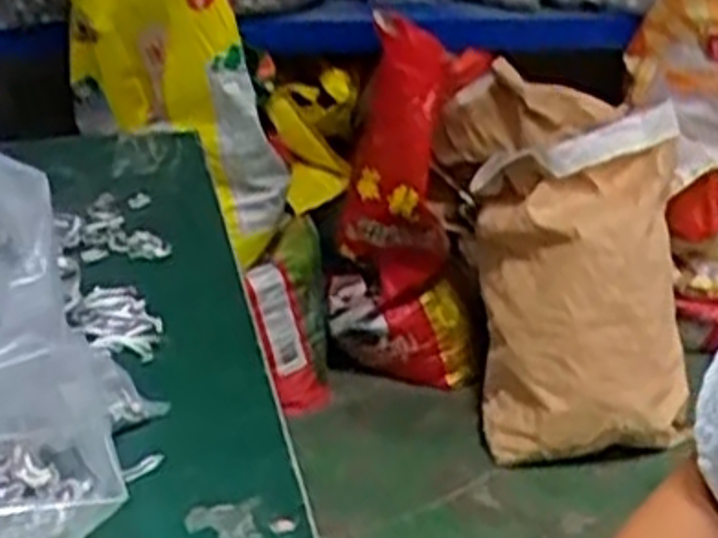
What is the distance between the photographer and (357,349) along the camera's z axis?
196.4 cm

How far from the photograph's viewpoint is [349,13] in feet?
6.29

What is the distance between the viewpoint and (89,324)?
23.87 inches

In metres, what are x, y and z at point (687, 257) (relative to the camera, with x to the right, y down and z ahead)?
(0.577, -0.019, 1.961)

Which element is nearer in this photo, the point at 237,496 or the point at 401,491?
the point at 237,496

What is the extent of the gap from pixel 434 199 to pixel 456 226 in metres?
0.10

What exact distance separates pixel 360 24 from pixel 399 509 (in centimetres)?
84.1

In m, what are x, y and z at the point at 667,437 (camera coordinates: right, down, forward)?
(0.483, 0.265, 1.749)

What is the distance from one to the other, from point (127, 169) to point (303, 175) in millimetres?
1079

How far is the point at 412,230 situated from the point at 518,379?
299mm

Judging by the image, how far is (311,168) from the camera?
1907 millimetres

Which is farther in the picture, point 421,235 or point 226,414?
point 421,235

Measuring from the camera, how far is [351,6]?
6.306ft

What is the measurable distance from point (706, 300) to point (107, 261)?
5.015 ft

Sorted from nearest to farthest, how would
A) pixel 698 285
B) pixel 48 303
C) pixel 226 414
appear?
1. pixel 48 303
2. pixel 226 414
3. pixel 698 285

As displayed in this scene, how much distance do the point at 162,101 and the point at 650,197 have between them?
0.74m

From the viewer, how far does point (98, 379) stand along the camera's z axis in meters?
0.56

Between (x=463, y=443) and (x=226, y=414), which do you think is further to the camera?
(x=463, y=443)

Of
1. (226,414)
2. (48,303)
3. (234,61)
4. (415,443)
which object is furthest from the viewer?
(415,443)

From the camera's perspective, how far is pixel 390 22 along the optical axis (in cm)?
171.2

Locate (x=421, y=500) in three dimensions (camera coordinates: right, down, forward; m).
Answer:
(0.091, 0.337, 1.633)

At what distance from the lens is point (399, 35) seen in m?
1.69

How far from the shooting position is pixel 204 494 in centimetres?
49.9
